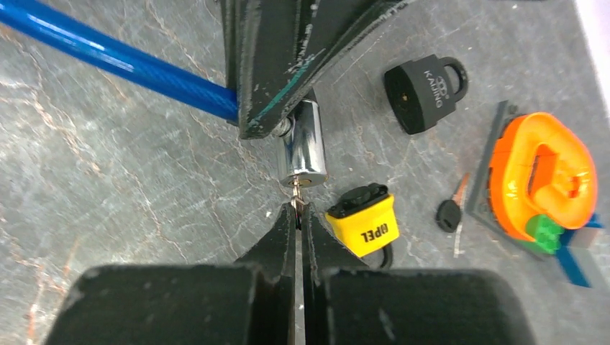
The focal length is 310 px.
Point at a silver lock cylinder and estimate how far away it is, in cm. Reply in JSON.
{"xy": [301, 159], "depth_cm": 14.7}
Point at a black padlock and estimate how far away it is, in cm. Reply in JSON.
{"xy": [422, 97], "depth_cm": 24.2}
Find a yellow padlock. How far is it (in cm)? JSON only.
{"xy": [361, 217], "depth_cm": 21.6}
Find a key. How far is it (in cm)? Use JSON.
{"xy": [447, 218], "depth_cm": 27.9}
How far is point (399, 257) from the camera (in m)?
0.262
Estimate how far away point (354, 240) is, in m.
0.217
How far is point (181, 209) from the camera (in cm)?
19.6
